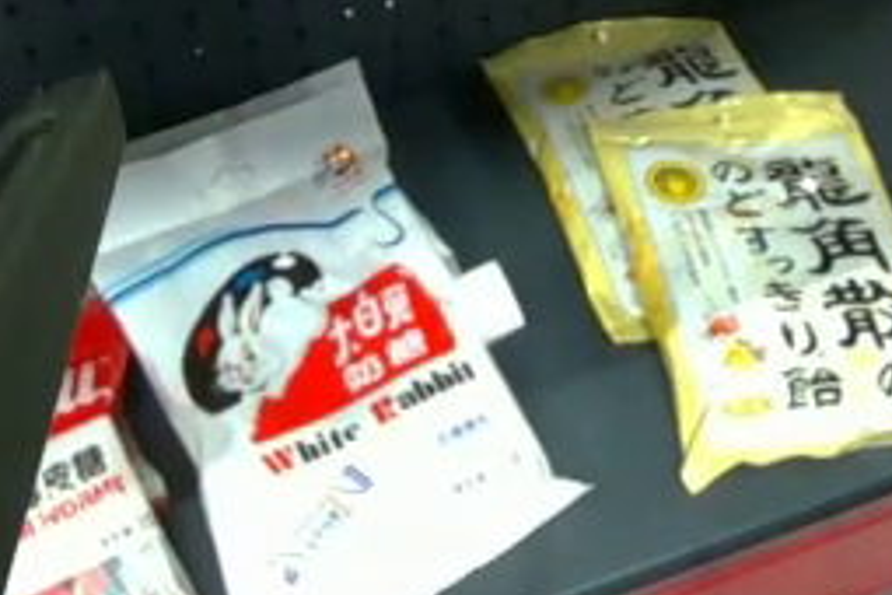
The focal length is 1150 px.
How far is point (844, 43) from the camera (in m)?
0.627
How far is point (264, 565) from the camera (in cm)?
41.3
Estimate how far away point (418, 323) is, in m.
0.454
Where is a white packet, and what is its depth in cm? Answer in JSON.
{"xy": [274, 274], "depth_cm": 46.3}
